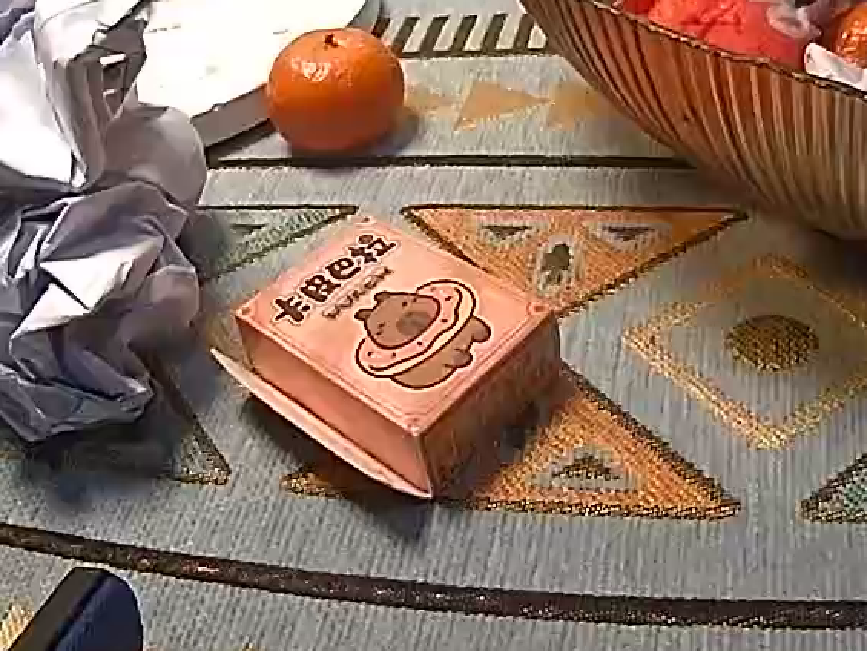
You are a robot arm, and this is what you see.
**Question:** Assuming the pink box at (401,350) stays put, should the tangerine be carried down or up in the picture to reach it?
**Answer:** down

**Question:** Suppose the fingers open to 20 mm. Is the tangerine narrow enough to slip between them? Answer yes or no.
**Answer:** no

